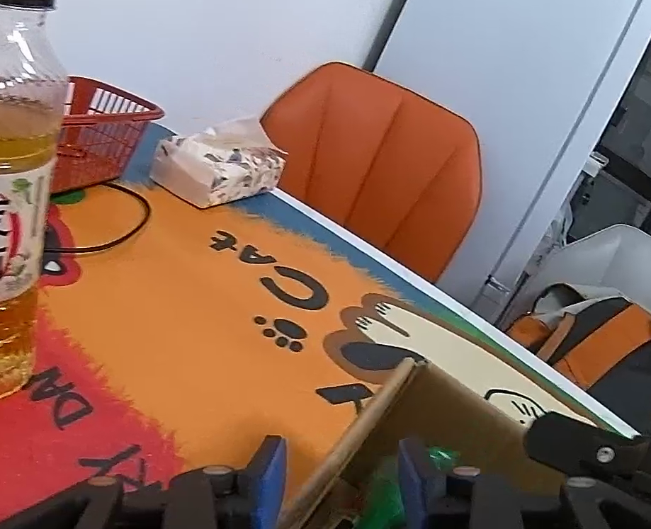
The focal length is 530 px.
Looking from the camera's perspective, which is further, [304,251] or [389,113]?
[389,113]

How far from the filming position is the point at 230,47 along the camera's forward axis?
0.844 metres

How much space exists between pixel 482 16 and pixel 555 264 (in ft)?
1.876

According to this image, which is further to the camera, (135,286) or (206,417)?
(135,286)

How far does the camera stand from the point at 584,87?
98.4cm

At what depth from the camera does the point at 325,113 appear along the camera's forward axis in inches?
41.95

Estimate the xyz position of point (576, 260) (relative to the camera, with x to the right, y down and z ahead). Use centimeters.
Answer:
(46.5, -1.5, 90.3)

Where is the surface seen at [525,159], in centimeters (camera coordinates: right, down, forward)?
(43.0, -23.6, 107.9)

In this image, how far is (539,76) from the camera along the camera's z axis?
1.022m

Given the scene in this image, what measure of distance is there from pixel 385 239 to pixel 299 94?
352 mm

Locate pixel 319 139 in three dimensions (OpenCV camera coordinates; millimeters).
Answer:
(-14, -260, 1072)

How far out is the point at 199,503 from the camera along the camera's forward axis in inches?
3.24

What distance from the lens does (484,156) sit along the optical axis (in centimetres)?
111.7

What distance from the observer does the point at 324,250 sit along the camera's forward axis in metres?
0.588

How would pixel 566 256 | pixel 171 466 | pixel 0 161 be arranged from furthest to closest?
1. pixel 566 256
2. pixel 171 466
3. pixel 0 161

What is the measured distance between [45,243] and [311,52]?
31.00 inches

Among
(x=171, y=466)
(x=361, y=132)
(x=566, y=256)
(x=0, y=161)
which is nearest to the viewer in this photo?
(x=0, y=161)

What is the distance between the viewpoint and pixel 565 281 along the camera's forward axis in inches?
35.11

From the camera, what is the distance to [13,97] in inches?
7.29

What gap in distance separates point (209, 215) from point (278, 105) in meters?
0.544

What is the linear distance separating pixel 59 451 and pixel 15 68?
0.192 metres

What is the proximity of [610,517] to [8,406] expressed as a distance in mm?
293

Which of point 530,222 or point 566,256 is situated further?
point 530,222
